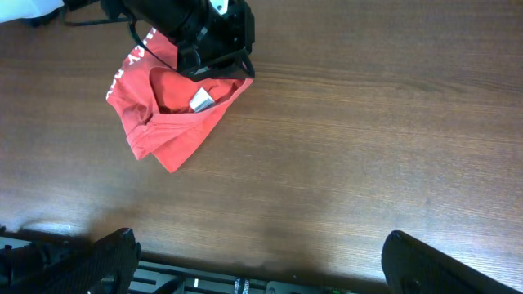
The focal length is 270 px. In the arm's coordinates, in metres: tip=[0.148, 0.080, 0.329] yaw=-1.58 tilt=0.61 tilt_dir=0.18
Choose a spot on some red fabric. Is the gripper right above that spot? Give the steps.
Red fabric: at (151, 93)
Going straight down, the gripper lands at: (288, 202)
Error right in the picture ≈ -0.216 m
Error up in the picture ≈ 0.173 m
Picture right, in the arm's axes = (cos(yaw), sin(yaw)) = (cos(-1.58), sin(-1.58)) = (-0.009, -1.000)
Picture up, in the arm's axes = (-sin(yaw), cos(yaw)) = (1.000, -0.009)
Move = error right × picture right + error up × picture up = -0.216 × (-0.009, -1.000) + 0.173 × (1.000, -0.009) = (0.175, 0.214) m
Goal = tip + move = (0.148, 0.080) + (0.175, 0.214) = (0.323, 0.294) m
Distance to move = √(0.175² + 0.214²) = 0.276 m
Lined up (within 0.02 m)? 0.276 ≥ 0.02, so no
